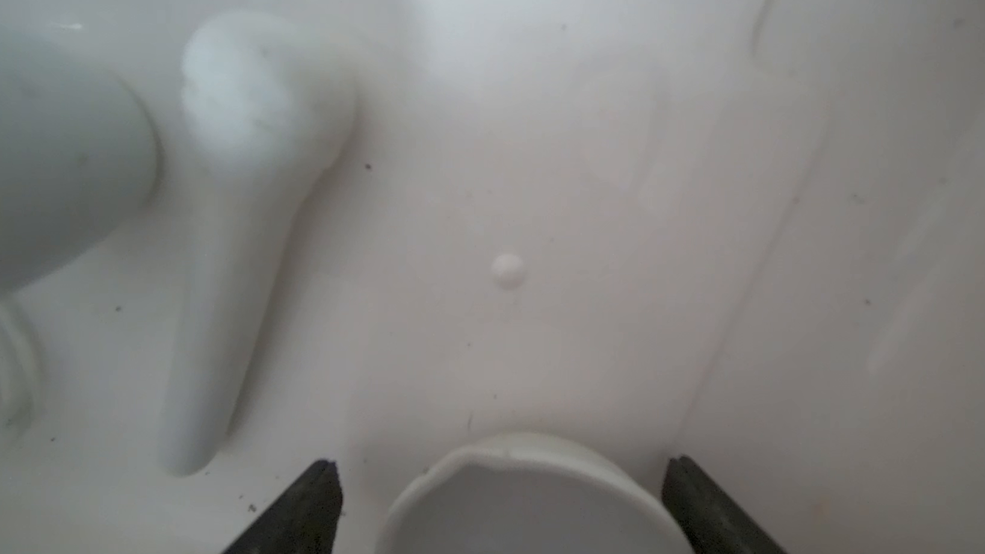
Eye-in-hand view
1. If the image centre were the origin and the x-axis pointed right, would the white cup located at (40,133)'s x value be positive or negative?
negative
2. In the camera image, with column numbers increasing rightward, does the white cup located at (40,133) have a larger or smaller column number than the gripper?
smaller
